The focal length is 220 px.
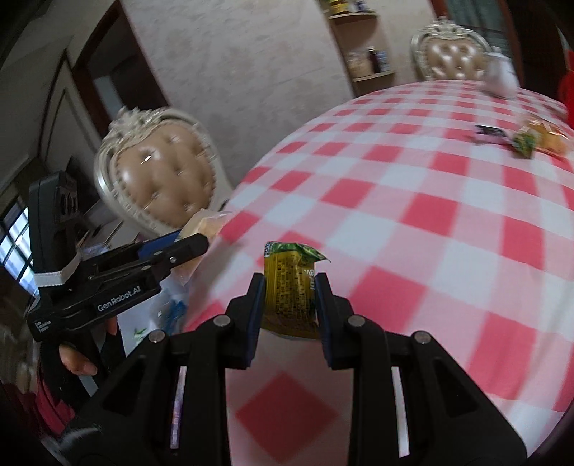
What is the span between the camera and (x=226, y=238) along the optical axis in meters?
0.297

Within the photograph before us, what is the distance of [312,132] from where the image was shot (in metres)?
0.514

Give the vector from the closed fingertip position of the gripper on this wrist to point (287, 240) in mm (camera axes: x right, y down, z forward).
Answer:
(-2, -20, 118)

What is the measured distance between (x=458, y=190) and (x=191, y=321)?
0.334 metres

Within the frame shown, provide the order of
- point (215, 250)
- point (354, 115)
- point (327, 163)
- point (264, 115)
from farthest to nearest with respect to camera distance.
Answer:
point (264, 115) → point (354, 115) → point (327, 163) → point (215, 250)

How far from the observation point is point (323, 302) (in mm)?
93

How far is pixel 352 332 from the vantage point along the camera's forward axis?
73 millimetres

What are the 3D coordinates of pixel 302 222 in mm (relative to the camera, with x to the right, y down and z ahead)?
(17, -4, 261)

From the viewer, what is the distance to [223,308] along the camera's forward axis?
0.674ft

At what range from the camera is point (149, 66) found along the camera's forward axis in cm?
92.9

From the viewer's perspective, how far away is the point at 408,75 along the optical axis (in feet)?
3.301

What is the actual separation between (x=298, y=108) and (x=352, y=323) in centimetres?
112.9

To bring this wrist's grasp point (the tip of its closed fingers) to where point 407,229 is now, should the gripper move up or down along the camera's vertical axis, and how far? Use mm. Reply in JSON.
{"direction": "up", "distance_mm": 32}

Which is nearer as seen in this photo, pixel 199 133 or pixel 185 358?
pixel 185 358

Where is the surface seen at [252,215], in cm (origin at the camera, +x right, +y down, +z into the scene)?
(-5.3, -1.4, 31.7)

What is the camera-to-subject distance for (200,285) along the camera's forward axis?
243 millimetres

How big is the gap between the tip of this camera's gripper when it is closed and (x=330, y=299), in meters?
0.039

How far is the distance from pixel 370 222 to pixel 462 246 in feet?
0.330

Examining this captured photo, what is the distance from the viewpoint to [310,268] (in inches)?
4.71

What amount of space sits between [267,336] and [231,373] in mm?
47

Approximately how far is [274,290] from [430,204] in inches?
7.47

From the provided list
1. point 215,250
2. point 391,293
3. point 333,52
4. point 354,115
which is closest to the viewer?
point 391,293

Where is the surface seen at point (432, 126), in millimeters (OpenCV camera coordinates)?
(280, -193, 332)

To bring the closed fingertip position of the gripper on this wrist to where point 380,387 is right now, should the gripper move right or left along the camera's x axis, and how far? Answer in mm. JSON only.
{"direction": "right", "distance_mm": 25}

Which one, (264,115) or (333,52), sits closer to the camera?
(333,52)

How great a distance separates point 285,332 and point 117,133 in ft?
2.927

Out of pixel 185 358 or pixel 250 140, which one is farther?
pixel 250 140
